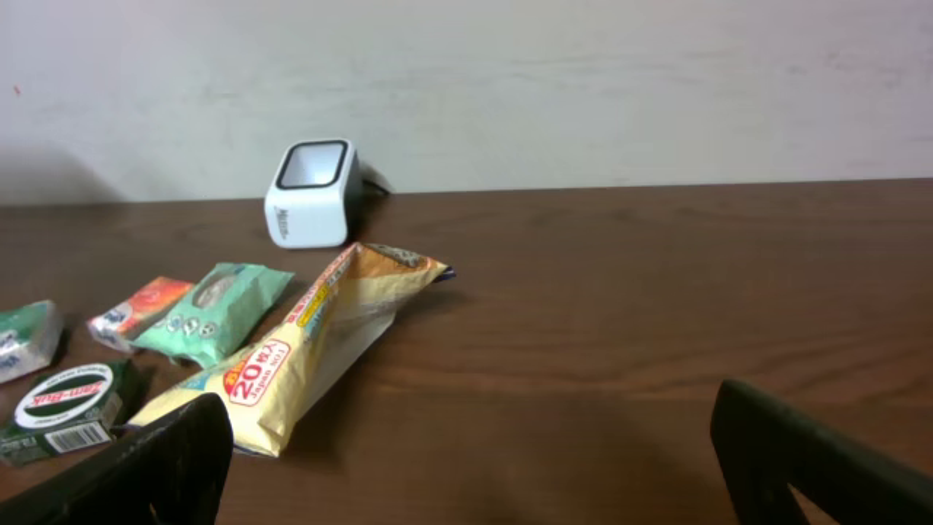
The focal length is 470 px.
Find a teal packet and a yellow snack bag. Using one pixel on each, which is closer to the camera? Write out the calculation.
Teal packet: at (206, 325), depth ≈ 36.1 cm
Yellow snack bag: at (277, 376), depth ≈ 24.8 cm
Comparison: 24.8 < 36.1
Answer: yellow snack bag
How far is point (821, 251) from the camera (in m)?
0.43
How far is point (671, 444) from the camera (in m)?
0.27
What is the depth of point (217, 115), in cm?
61.3
